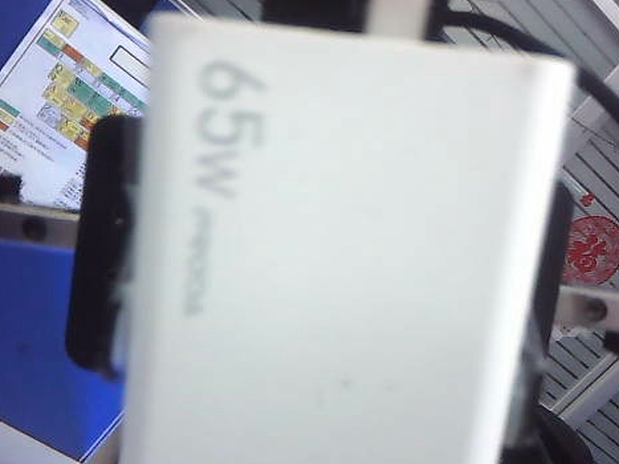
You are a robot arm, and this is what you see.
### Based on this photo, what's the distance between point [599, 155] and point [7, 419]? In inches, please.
Straight line: 67.1 inches.

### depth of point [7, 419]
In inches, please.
The camera is 27.3 inches from point [7, 419].

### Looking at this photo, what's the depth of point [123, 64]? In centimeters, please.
The depth is 59.1 centimeters.

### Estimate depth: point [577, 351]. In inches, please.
Roughly 78.5 inches.

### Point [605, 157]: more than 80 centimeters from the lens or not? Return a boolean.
true

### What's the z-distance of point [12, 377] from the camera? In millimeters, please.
Roughly 686 millimeters from the viewpoint.

